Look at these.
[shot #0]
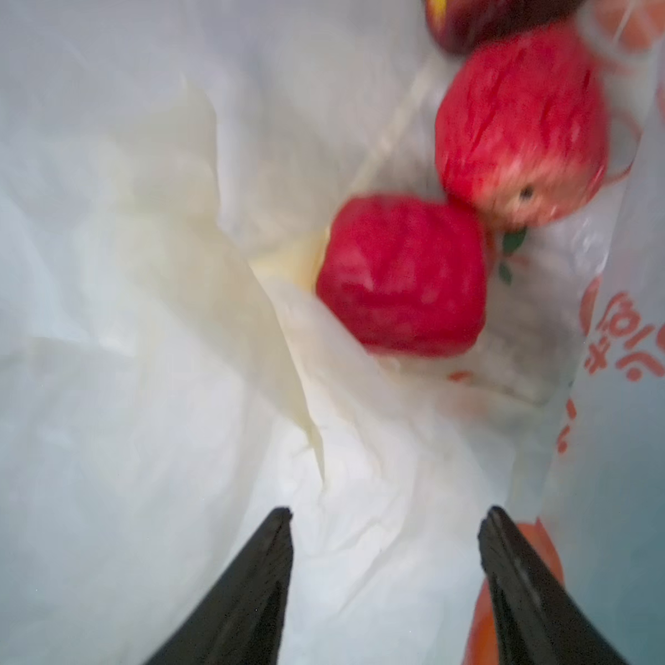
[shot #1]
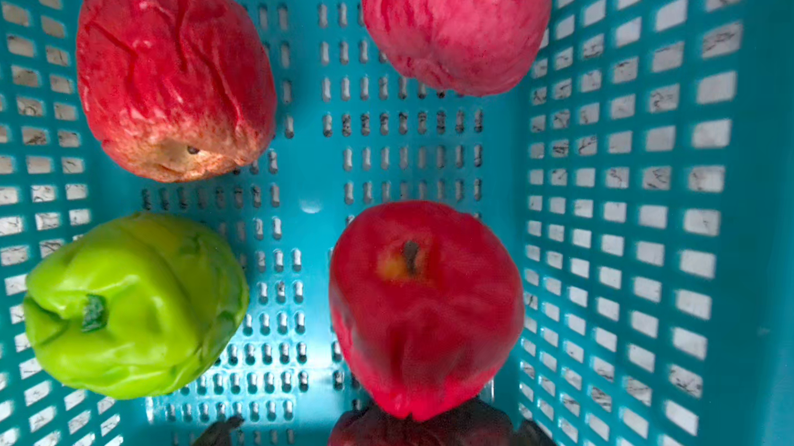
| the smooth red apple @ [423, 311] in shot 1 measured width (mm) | 65 |
